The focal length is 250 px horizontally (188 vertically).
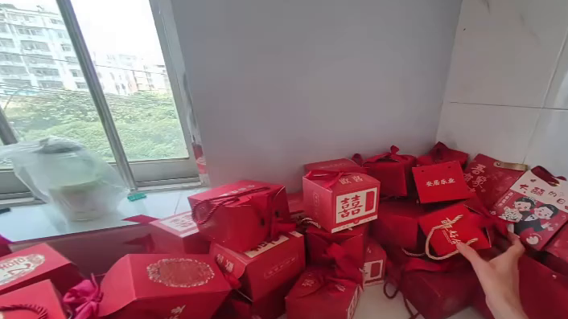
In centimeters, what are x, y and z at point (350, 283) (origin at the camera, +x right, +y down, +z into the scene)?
(9.6, 25.2, 37.4)

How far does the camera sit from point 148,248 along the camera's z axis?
0.536 m

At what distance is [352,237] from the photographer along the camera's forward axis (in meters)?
0.378

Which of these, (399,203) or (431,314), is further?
(399,203)

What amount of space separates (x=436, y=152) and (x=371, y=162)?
205 millimetres

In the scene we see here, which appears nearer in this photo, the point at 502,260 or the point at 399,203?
the point at 502,260

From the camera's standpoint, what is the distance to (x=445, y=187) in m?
0.396

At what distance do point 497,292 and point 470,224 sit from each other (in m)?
0.120

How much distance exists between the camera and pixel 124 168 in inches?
26.32

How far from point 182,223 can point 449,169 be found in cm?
45.7

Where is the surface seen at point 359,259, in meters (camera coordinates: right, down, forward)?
(0.114, 0.214, 0.389)

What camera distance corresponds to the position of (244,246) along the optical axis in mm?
393

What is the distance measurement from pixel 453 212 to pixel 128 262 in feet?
1.402

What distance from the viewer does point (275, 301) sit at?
1.373 feet

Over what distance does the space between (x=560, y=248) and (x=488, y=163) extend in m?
0.228

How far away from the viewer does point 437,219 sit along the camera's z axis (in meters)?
0.367

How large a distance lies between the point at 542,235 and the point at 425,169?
0.235 metres

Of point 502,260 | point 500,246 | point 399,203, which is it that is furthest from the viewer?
point 399,203

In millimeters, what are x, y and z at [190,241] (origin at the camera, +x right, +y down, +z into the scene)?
(-124, 156, 431)

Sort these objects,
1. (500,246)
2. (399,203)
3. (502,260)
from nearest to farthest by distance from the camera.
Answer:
(502,260)
(500,246)
(399,203)

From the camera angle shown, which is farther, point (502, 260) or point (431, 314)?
point (431, 314)

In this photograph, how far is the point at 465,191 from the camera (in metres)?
0.379

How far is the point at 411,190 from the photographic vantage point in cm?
45.5
